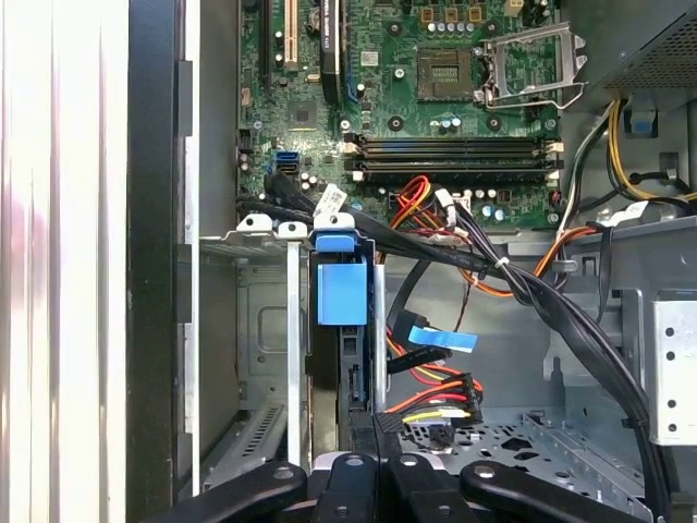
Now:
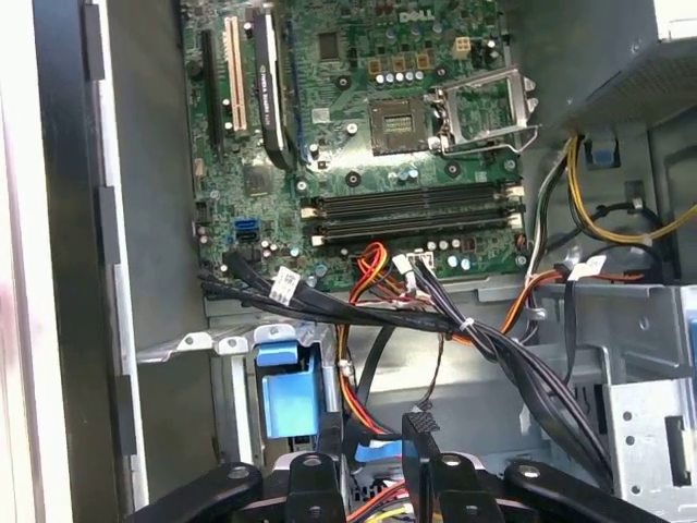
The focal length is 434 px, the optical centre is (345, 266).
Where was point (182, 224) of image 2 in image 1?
[226, 149]
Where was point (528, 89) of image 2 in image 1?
[578, 47]
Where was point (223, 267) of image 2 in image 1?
[262, 195]
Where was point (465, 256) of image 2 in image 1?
[499, 208]
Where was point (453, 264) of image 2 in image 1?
[487, 214]
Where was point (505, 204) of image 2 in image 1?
[544, 160]
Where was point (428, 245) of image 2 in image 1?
[465, 192]
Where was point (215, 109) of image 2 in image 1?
[266, 41]
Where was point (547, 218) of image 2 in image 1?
[582, 179]
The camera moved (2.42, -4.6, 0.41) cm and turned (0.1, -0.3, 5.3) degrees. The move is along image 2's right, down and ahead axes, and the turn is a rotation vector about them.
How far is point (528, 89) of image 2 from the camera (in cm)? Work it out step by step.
Match in image 1: (578, 47)
Lens distortion: small
Corrected for the turn = (578, 47) rotated by (-0.1, 0.3, -5.3) degrees = (559, 27)
Shift in y = 27 - 89 = -62 px
Pixels from centre = 27 - 266 = -239 px
Depth = (focal length * move down - pixels from centre * move ahead) / shift = (434 * (-4.6) - (-239) * 0.41) / (-62) = (-1996.4 - (-97.99)) / (-62) = -1898.41 / (-62) = 30.6 cm
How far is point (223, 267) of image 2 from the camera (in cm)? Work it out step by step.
Match in image 1: (262, 195)
Lens distortion: small
Corrected for the turn = (262, 195) rotated by (-0.1, 0.3, -5.3) degrees = (258, 204)
Shift in y = 204 - 267 = -63 px
Pixels from centre = 204 - 266 = -62 px
Depth = (focal length * move down - pixels from centre * move ahead) / shift = (434 * (-4.6) - (-62) * 0.41) / (-63) = (-1996.4 - (-25.42)) / (-63) = -1970.98 / (-63) = 31.3 cm
